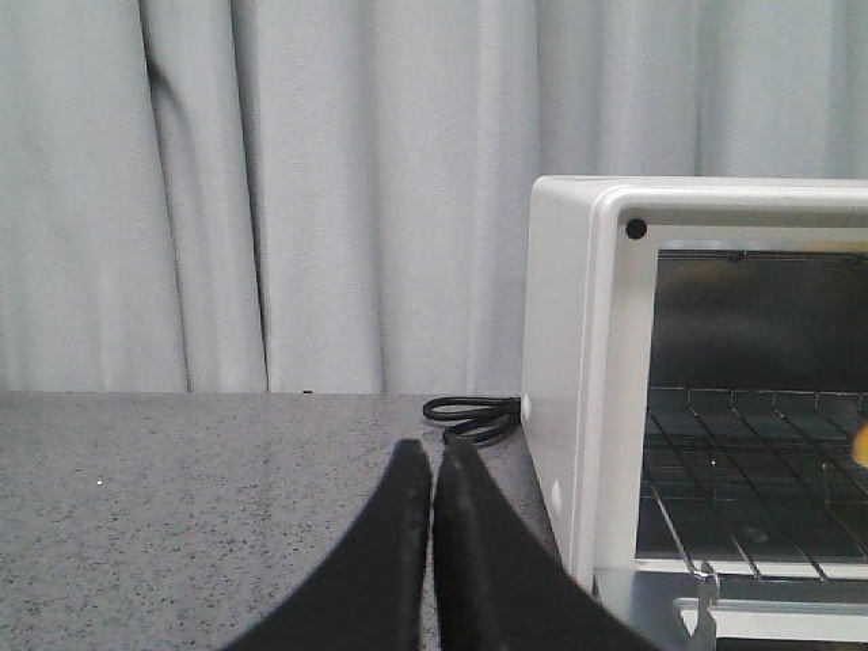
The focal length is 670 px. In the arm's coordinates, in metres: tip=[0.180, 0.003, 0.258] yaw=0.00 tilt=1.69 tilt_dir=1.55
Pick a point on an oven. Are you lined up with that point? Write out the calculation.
Oven: at (695, 383)
Going straight down, the gripper lands: below the picture
Error right in the picture: about 0.167 m
Error up in the picture: about 0.300 m
Picture right, in the arm's axes = (cos(yaw), sin(yaw)) = (cos(0.00), sin(0.00)) = (1.000, 0.000)
Picture up, in the arm's axes = (-sin(yaw), cos(yaw)) = (0.000, 1.000)
Move = error right * picture right + error up * picture up = 0.167 * (1.000, 0.000) + 0.300 * (0.000, 1.000) = (0.167, 0.300) m
Goal = tip + move = (0.180, 0.003) + (0.167, 0.300) = (0.347, 0.303) m
Length of the move = sqrt(0.167^2 + 0.300^2) = 0.343 m
Lined up (within 0.02 m)? 0.343 >= 0.02, so no
